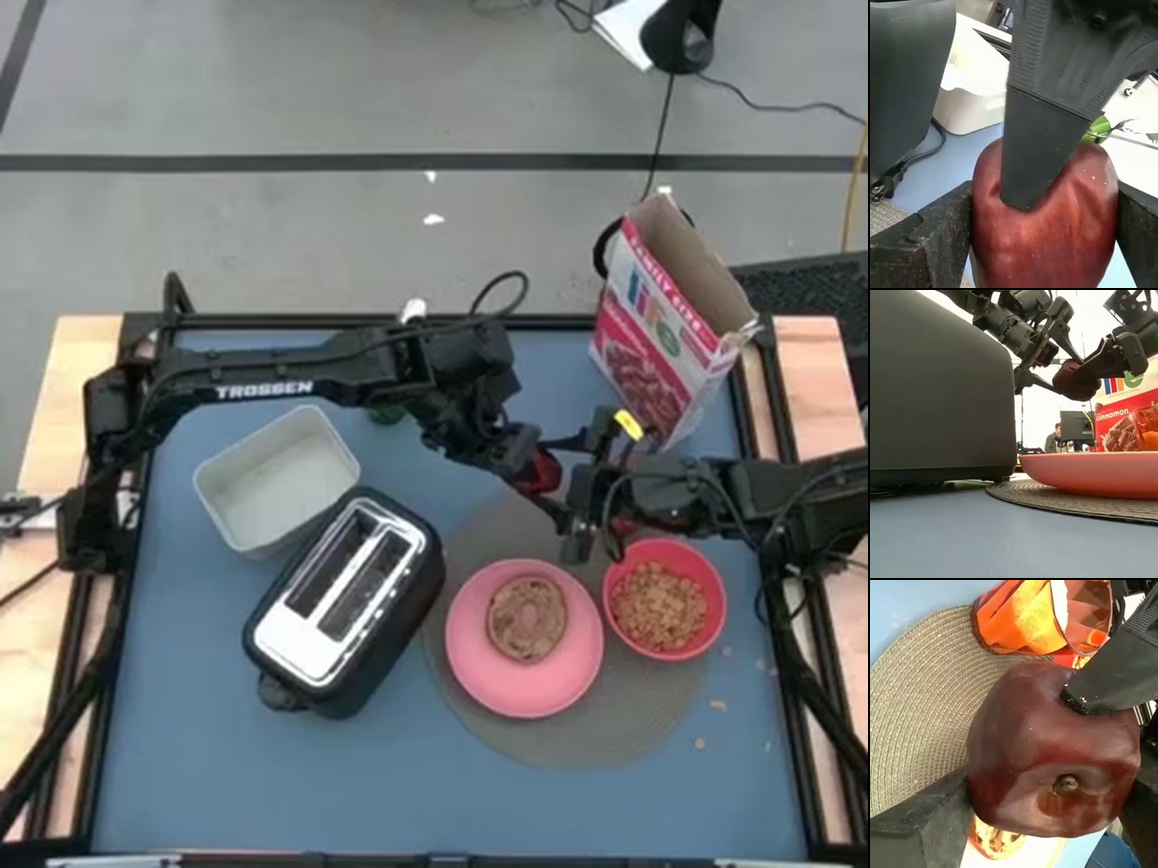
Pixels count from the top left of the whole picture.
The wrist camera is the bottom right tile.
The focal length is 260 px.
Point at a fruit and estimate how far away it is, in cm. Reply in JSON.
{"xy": [1053, 756], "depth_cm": 7.2}
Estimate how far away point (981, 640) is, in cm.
26.1
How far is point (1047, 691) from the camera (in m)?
0.080
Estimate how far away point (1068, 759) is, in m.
0.073
